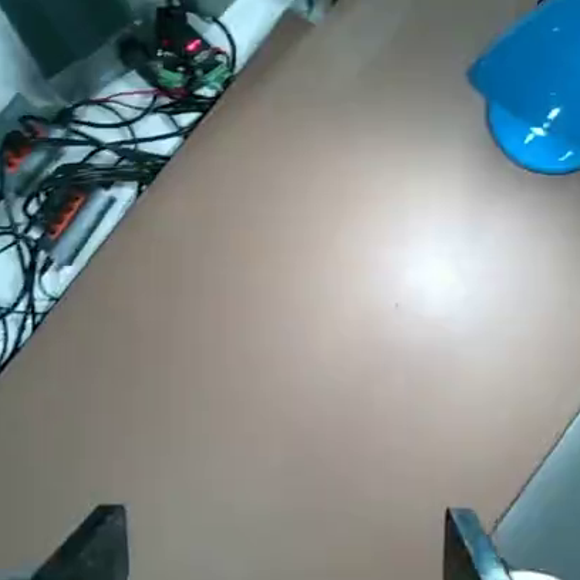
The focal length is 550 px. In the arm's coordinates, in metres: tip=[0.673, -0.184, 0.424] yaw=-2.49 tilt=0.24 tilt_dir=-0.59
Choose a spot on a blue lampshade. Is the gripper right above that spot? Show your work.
Blue lampshade: at (576, 81)
Going straight down, the gripper lands at: (350, 428)
Offset right in the picture: about 0.127 m
Offset up in the picture: about 0.190 m
Picture right, in the arm's axes = (cos(yaw), sin(yaw)) = (cos(-2.49), sin(-2.49)) = (-0.795, -0.606)
Picture up, in the arm's axes = (-sin(yaw), cos(yaw)) = (0.606, -0.795)
Move = offset right * picture right + offset up * picture up = 0.127 * (-0.795, -0.606) + 0.190 * (0.606, -0.795) = (0.014, -0.228) m
Goal = tip + move = (0.673, -0.184) + (0.014, -0.228) = (0.687, -0.412) m
Distance to move = sqrt(0.014^2 + (-0.228)^2) = 0.228 m
Lined up (within 0.02 m)? 0.228 >= 0.02, so no
